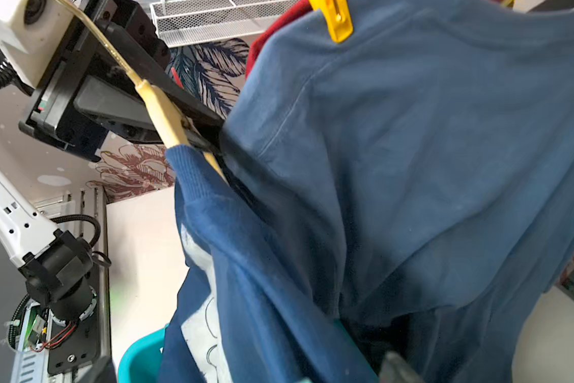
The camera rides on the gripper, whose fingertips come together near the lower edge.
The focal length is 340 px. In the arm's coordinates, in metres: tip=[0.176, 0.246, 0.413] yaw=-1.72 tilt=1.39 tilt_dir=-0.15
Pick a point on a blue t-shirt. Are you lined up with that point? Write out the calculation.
Blue t-shirt: at (442, 113)
Going straight down, the gripper lands: below the image
Offset right in the image ≈ 0.147 m
Offset up in the image ≈ 0.190 m
Image right, in the arm's axes = (cos(yaw), sin(yaw)) = (cos(-1.72), sin(-1.72)) = (-0.149, -0.989)
Image up, in the arm's axes = (-sin(yaw), cos(yaw)) = (0.989, -0.149)
Move = offset right × image right + offset up × image up = 0.147 × (-0.149, -0.989) + 0.190 × (0.989, -0.149) = (0.166, -0.174) m
Target = tip + move = (0.176, 0.246) + (0.166, -0.174) = (0.342, 0.072) m
Distance to move = √(0.166² + (-0.174)²) = 0.240 m
Lined up (within 0.02 m)? 0.240 ≥ 0.02, so no
